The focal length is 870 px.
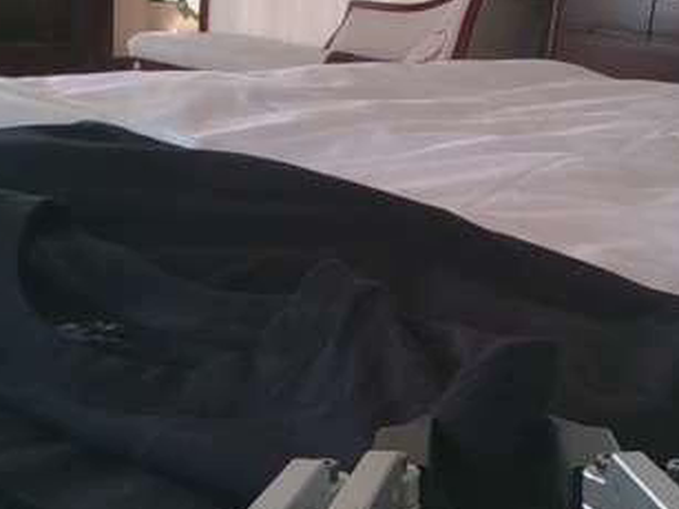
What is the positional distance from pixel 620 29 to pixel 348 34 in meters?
1.46

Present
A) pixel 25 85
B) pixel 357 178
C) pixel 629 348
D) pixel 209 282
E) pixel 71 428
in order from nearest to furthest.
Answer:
pixel 71 428, pixel 629 348, pixel 209 282, pixel 357 178, pixel 25 85

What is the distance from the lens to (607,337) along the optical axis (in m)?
0.38

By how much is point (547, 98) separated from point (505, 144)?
47.5 cm

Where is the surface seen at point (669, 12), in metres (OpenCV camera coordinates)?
(1.163, -0.858, 2.927)

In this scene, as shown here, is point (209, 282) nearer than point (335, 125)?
Yes

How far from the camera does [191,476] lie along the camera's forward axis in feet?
0.90

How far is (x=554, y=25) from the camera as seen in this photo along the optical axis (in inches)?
125.27

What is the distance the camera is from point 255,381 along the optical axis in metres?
0.31

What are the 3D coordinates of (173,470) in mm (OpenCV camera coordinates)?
(-51, 67, 278)

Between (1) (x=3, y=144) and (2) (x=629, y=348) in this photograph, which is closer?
(2) (x=629, y=348)

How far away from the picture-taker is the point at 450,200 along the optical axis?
1.999 feet

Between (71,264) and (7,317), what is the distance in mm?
37

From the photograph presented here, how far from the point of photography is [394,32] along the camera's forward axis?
12.985ft

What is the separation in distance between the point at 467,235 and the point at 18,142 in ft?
0.85

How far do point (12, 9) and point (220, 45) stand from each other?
151.0cm

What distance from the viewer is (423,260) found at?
1.494ft

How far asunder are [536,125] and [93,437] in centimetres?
74.8

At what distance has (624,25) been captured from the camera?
3.03m

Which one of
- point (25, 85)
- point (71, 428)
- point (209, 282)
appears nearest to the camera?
point (71, 428)

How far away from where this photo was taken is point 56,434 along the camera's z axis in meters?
0.31

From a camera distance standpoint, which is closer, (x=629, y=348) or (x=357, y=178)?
(x=629, y=348)

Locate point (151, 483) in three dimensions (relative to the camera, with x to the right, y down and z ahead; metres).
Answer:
(-0.057, 0.071, 0.279)
